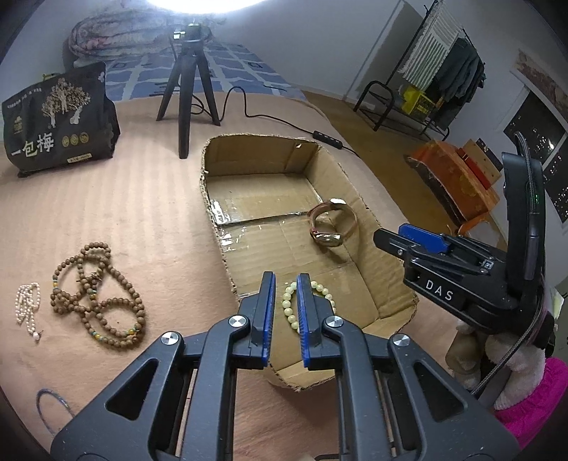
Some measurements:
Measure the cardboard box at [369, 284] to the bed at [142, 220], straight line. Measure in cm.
27.9 cm

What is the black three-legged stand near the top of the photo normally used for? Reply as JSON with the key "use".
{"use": "holding a light or camera steady"}

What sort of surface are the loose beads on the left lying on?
A plain pinkish-beige surface

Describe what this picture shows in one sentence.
A gripper with two blue-tipped fingers reaches over an open cardboard box holding a watch and a beaded bracelet, with more beads, a black bag and a tripod nearby and a second gripper held by a gloved hand on the right.

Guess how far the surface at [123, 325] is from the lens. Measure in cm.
14.2 cm

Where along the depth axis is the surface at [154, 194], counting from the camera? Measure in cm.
23.6 cm

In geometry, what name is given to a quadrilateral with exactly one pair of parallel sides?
It is called a trapezoid, or a trapezium in British English.

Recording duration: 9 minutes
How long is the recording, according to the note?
9 minutes

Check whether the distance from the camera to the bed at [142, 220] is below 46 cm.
yes

